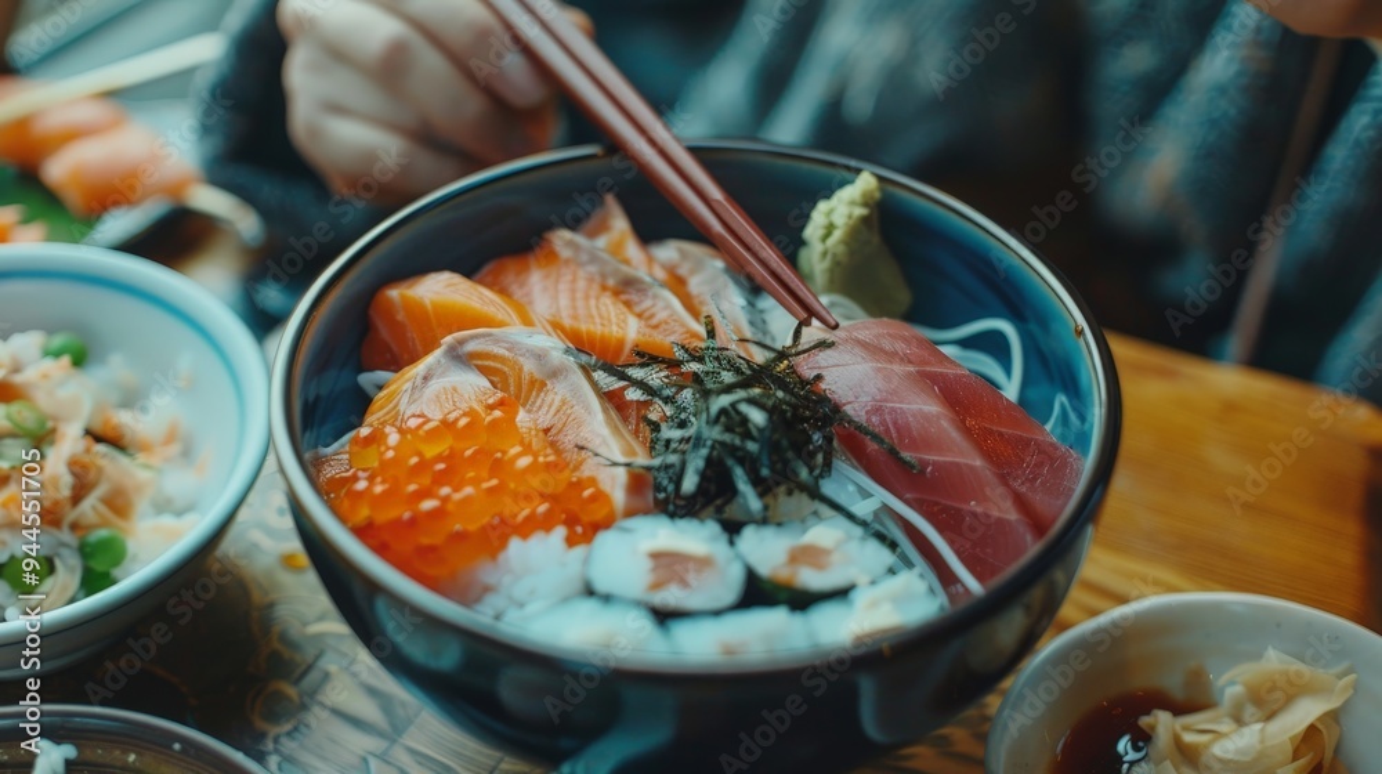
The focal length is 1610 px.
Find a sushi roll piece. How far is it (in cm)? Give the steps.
Position in the image: (668, 564)
Edges: (590, 554), (746, 575)
Apparent size = sqrt((746 - 590)^2 + (575 - 554)^2) = 157 px
Real size: about 3.0 cm
Depth = focal length * real size / apparent size = 1610 * 3.0 / 157 = 30.8 cm
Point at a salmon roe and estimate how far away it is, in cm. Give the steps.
Position in the image: (460, 488)
Edges: (322, 491), (604, 491)
Apparent size = 604 - 322 = 282 px
Real size: about 5.6 cm
Depth = focal length * real size / apparent size = 1610 * 5.6 / 282 = 32.0 cm
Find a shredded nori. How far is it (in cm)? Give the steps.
Position in the image: (734, 425)
Edges: (574, 355), (916, 469)
Apparent size = sqrt((916 - 574)^2 + (469 - 355)^2) = 360 px
Real size: about 7.6 cm
Depth = focal length * real size / apparent size = 1610 * 7.6 / 360 = 34.0 cm
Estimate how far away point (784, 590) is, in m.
0.313
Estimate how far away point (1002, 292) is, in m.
0.374
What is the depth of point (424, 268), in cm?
38.5
